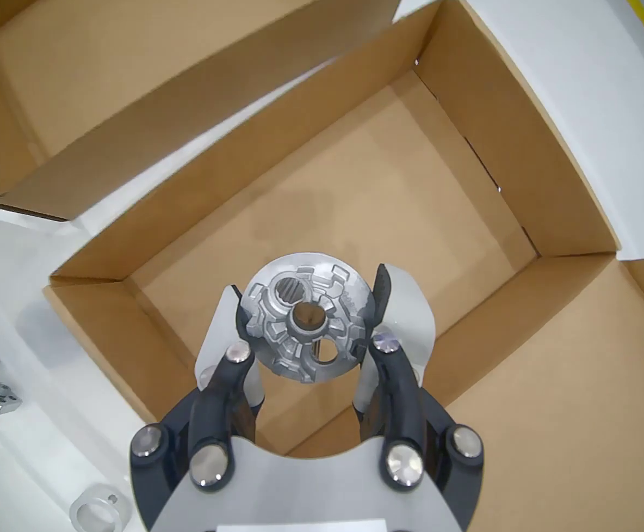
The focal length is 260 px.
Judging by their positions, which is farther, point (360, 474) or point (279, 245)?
point (279, 245)

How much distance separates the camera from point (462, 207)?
0.22 meters

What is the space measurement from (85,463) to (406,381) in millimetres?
294

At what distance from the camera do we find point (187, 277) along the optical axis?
211mm

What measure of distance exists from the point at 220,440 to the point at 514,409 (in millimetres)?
172

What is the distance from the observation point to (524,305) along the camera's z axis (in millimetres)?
189

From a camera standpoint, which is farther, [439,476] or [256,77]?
[256,77]

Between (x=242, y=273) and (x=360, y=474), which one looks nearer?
(x=360, y=474)

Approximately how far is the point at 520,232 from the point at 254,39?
9.80 inches

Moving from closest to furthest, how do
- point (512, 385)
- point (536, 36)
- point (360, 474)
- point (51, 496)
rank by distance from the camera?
1. point (360, 474)
2. point (512, 385)
3. point (51, 496)
4. point (536, 36)

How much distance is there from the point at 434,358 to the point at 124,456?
0.875 feet

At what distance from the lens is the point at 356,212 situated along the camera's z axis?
22.0 cm

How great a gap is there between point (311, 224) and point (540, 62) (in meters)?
0.32

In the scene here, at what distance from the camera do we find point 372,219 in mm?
220

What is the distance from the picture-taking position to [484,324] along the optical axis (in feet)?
0.65

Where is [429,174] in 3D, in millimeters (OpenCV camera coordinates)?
(91, -76, 224)

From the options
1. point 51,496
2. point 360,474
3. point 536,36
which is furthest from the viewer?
point 536,36

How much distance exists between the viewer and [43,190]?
152 mm

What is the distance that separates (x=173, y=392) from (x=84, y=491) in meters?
0.16

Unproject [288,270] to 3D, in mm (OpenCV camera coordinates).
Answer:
(-14, 3, 110)

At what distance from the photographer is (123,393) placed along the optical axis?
14.6cm

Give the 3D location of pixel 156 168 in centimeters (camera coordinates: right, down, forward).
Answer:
(-13.4, -7.7, 20.8)

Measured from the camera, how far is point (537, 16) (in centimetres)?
27.2
